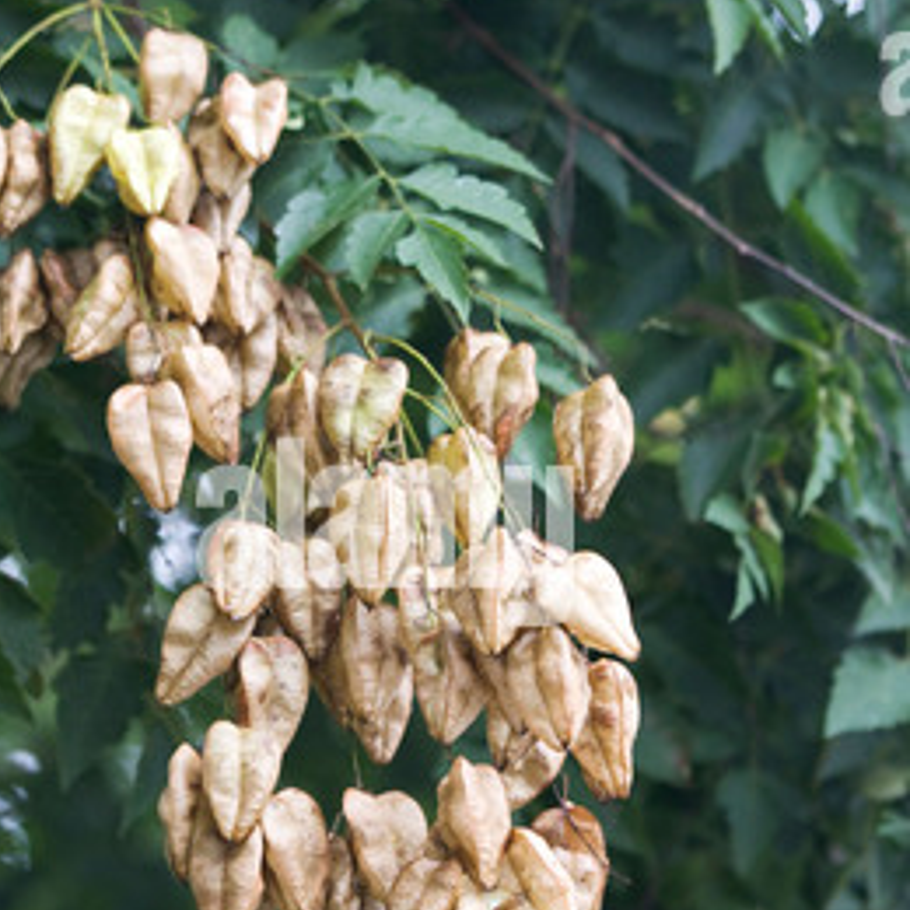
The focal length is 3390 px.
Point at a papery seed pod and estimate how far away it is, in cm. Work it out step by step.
Position in the image: (376, 677)
Edge pixels: (355, 596), (386, 761)
Size in pixels = sqrt((386 - 355)^2 + (761 - 596)^2) = 168 px
Physical size: about 4.5 cm
Distance = focal length * physical size / size in pixels = 3390 * 4.5 / 168 = 90.8 cm
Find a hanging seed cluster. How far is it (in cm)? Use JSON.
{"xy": [330, 551], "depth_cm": 90.5}
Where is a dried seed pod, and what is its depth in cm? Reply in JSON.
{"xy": [225, 883], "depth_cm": 88.2}
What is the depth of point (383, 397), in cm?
92.0
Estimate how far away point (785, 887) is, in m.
1.380
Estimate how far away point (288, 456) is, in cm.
93.6
